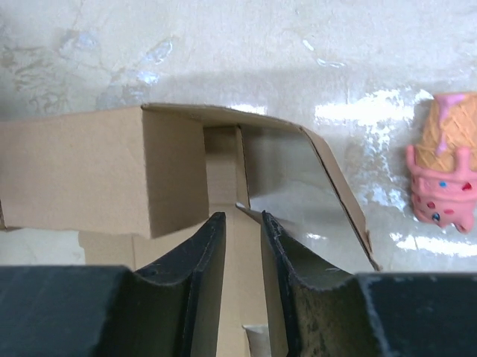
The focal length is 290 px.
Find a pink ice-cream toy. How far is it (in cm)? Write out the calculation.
Position in the image: (443, 161)
Opposite edges: (441, 94), (441, 227)
Apparent span = 227 - 94 = 133 px
Physical span ~ 7.0 cm
Depth = focal length * physical span / apparent span = 290 * 7.0 / 133 = 15.3 cm
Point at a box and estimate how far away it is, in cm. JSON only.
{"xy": [130, 176], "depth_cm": 12.6}
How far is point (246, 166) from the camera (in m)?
0.22
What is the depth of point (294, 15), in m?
0.19
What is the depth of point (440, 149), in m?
0.14
